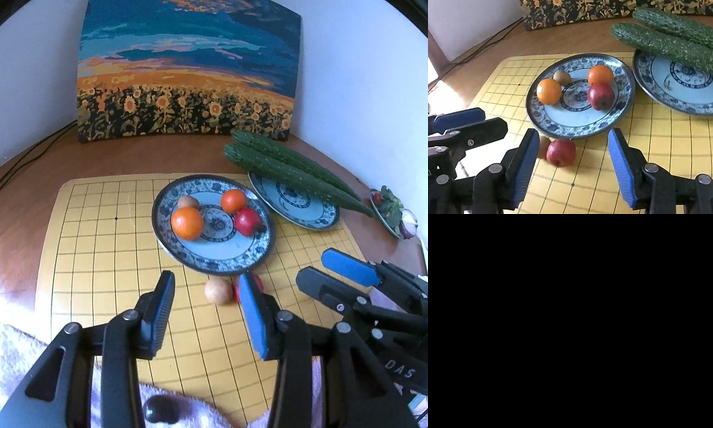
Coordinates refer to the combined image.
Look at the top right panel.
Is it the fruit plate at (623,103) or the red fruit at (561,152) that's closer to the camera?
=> The red fruit, it seems.
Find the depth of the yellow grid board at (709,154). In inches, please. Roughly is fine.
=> Estimated at 6 inches.
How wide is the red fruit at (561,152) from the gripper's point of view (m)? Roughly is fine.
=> Probably around 0.03 meters.
